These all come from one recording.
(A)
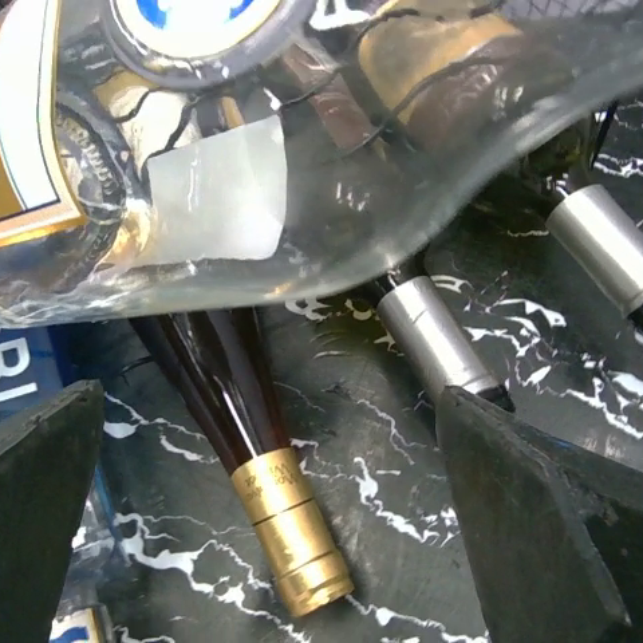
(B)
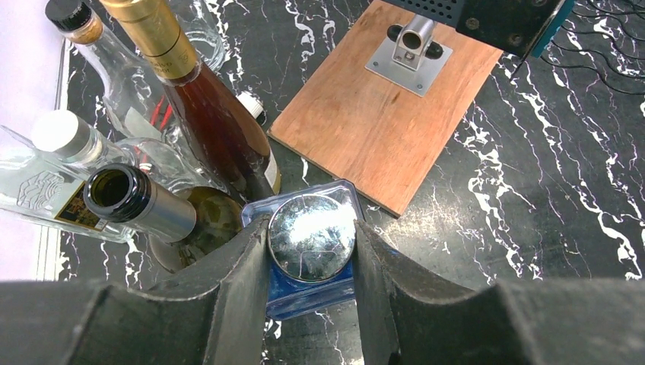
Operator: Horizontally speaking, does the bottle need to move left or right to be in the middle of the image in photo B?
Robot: Right.
